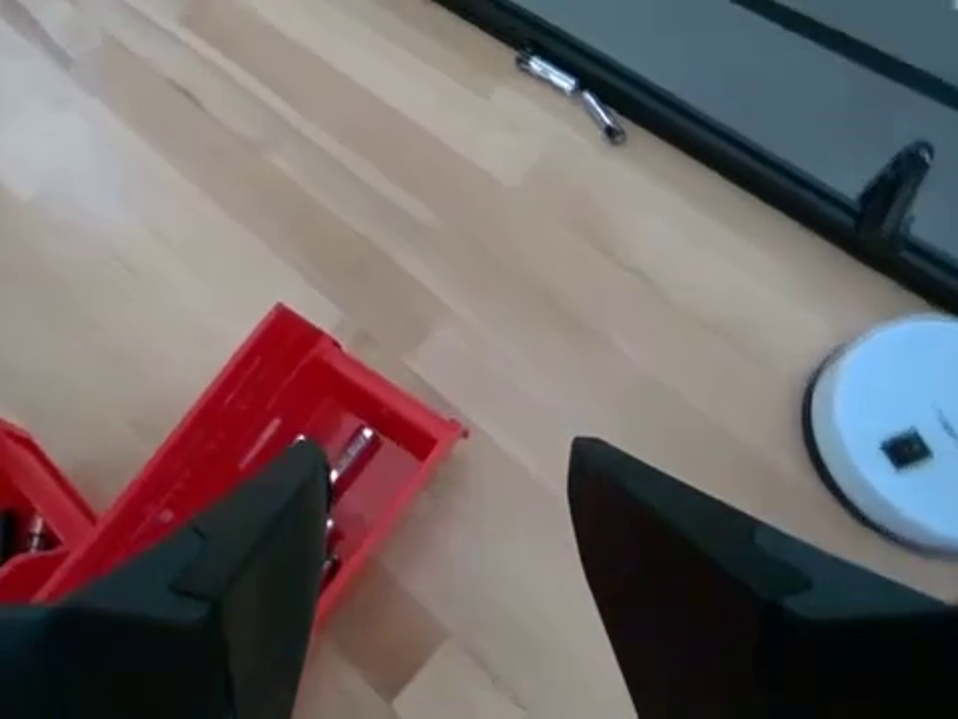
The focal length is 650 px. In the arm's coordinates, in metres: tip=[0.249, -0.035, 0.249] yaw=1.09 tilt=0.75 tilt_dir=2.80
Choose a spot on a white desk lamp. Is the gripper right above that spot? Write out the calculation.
White desk lamp: pixel (921, 406)
Going straight down, the gripper lands at: (477, 571)
Offset right in the image ~ 0.238 m
Offset up in the image ~ 0.080 m
Image right, in the arm's axes = (cos(yaw), sin(yaw)) = (cos(1.09), sin(1.09)) = (0.462, 0.887)
Image up, in the arm's axes = (-sin(yaw), cos(yaw)) = (-0.887, 0.462)
Move = offset right * image right + offset up * image up = 0.238 * (0.462, 0.887) + 0.080 * (-0.887, 0.462) = (0.039, 0.248) m
New position = tip + move = (0.249, -0.035) + (0.039, 0.248) = (0.288, 0.213) m
Distance to move = sqrt(0.039**2 + 0.248**2) = 0.251 m
Lined up (within 0.02 m)? 0.251 >= 0.02, so no
